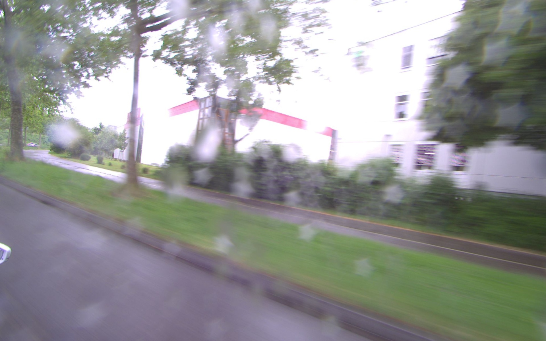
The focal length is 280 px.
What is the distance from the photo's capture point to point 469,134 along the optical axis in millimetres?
9811

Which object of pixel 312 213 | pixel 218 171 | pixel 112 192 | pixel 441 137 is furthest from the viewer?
pixel 218 171

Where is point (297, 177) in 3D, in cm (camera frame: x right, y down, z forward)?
(107, -5, 1320)

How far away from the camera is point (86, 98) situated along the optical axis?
17509 mm

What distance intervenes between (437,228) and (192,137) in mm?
30359

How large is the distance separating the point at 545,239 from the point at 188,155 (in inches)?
682

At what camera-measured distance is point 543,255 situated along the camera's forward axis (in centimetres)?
837

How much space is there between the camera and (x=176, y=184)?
17502 millimetres

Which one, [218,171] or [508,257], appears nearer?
[508,257]

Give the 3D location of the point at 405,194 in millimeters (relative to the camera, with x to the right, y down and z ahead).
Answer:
(5629, 676, 12004)

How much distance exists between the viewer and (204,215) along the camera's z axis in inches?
272

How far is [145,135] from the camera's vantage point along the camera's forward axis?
54.1 metres

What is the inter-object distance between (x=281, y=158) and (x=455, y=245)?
806 cm

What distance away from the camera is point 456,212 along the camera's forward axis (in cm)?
1101

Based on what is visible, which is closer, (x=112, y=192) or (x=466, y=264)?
(x=466, y=264)

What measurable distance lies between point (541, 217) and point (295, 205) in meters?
8.51

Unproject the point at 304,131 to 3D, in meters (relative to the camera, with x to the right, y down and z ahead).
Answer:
(4.42, -6.36, 40.21)

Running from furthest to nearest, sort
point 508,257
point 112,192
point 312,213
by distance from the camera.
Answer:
point 312,213
point 112,192
point 508,257

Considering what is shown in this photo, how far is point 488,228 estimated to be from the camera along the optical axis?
9.68 metres

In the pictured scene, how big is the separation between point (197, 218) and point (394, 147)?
798 inches

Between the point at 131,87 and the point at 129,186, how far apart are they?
9.86ft

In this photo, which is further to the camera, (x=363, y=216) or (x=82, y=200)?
(x=363, y=216)

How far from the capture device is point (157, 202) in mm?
8686
